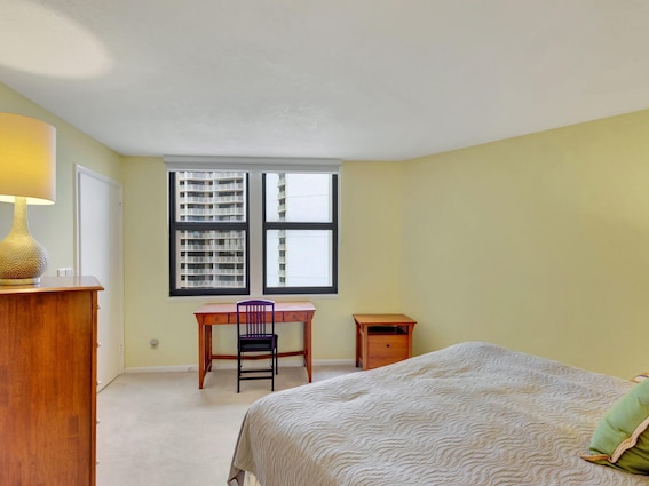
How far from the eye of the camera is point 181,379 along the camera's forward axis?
3474mm

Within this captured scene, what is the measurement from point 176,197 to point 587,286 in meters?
3.96

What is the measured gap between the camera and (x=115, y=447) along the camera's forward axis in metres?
2.30

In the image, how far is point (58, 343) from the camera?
4.89 ft

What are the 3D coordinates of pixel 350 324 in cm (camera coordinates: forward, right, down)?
(396, 31, 96)

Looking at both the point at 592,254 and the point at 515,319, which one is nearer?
the point at 592,254

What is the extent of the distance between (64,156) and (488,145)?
140 inches

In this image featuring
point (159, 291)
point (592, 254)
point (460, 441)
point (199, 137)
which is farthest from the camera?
point (159, 291)

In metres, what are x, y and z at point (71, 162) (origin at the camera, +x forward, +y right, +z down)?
(2.62, -2.00, -0.63)

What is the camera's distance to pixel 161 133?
2.80m

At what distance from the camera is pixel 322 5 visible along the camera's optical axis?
4.16ft

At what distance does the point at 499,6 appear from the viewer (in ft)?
4.18

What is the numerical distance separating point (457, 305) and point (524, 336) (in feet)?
2.21

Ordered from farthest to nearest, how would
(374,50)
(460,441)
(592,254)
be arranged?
(592,254) → (374,50) → (460,441)

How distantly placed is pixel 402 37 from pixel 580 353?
8.50ft

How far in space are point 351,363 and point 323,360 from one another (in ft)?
1.11

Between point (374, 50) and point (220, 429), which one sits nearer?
point (374, 50)

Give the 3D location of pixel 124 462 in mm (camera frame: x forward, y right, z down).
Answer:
(2150, -1296, 1421)

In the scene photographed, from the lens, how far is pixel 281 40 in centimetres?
150

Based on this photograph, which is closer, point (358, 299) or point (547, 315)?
point (547, 315)

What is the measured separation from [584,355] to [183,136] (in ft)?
12.0

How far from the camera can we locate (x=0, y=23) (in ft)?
4.52

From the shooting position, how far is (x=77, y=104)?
2218 millimetres
